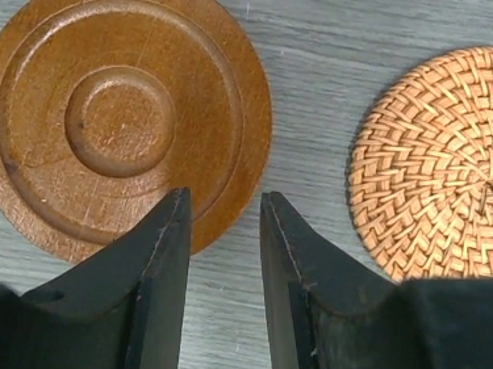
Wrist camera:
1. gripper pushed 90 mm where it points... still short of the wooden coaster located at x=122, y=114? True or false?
false
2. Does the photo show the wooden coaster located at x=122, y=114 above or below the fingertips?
above
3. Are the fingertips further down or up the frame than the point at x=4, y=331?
up
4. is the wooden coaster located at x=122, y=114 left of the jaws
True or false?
true
